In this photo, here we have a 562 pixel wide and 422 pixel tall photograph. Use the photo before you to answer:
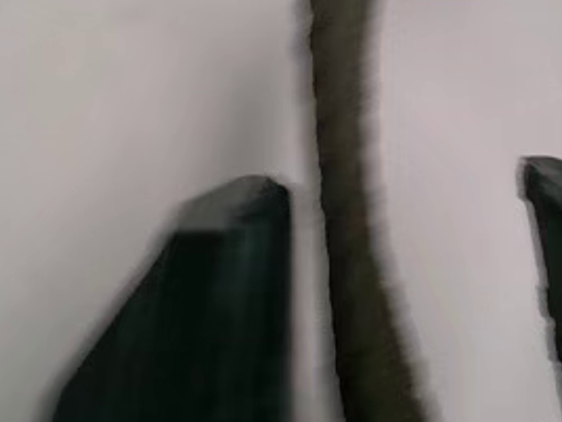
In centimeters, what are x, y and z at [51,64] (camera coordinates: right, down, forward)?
(-5.5, -3.6, 20.0)

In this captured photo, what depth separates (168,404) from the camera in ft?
0.208

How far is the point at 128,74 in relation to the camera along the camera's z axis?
0.198m

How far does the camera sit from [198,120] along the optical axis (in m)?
0.191

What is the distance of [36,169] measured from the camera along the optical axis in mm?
187

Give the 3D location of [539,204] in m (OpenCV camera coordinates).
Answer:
(0.030, -0.001, 0.093)

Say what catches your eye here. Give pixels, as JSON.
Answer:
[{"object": "strap", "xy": [342, 129]}]

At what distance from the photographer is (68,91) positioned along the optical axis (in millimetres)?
196

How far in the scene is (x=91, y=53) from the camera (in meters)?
0.201

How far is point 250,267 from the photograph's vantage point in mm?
75

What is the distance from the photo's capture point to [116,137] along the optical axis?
190mm
